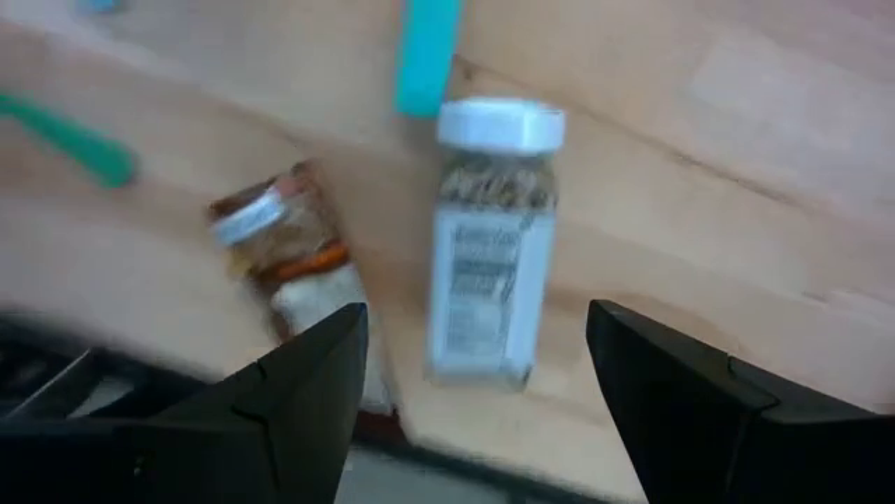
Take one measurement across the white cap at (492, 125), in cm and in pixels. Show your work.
True size ≈ 4.4 cm
Endpoints: (438, 123), (564, 128)
Size in the image = √((564 - 438)² + (128 - 123)²) = 126 px
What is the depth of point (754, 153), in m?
0.183
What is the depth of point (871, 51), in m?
0.168
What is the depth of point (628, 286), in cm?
20.7
